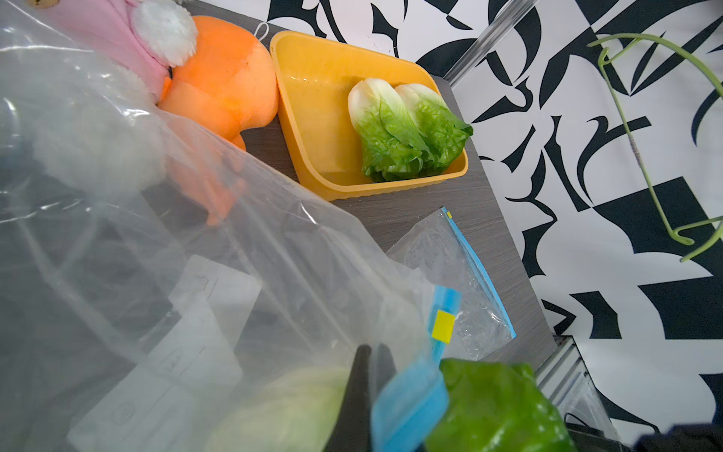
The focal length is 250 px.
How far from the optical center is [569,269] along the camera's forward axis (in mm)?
601

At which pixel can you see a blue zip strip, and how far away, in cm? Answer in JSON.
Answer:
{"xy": [411, 403], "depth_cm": 6.7}

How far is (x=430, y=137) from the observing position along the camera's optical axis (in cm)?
44.4

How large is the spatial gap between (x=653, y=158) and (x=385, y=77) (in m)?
0.523

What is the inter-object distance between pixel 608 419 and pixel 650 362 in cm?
15.5

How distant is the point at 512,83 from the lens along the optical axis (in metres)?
0.650

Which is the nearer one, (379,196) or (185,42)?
(185,42)

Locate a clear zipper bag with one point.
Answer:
[234,254]

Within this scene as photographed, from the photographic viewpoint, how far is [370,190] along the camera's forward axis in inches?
14.22

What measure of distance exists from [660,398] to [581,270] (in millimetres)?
256

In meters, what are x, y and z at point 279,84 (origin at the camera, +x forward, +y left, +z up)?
(0.326, 0.115, 0.161)

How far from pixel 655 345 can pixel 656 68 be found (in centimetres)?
49.4

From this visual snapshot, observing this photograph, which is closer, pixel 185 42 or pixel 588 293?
pixel 185 42

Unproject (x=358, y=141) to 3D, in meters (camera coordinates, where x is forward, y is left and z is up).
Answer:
(0.461, 0.017, 0.129)

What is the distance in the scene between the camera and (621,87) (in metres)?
0.491

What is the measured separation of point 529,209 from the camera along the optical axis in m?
0.658

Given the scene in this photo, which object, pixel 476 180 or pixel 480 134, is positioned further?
pixel 480 134

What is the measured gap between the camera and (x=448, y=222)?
1.710ft

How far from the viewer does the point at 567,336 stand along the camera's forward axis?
621 millimetres
